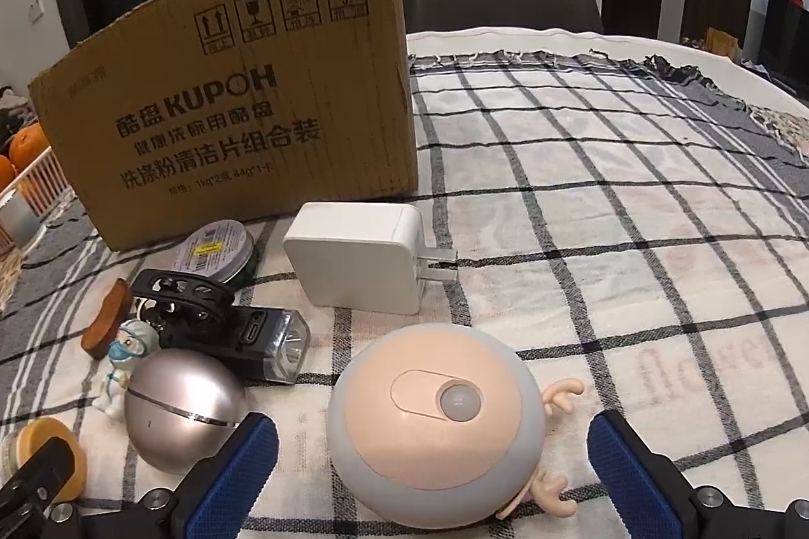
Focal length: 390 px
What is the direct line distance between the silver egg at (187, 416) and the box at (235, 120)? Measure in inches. 5.6 inches
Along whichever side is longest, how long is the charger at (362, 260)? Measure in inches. 3.0 inches
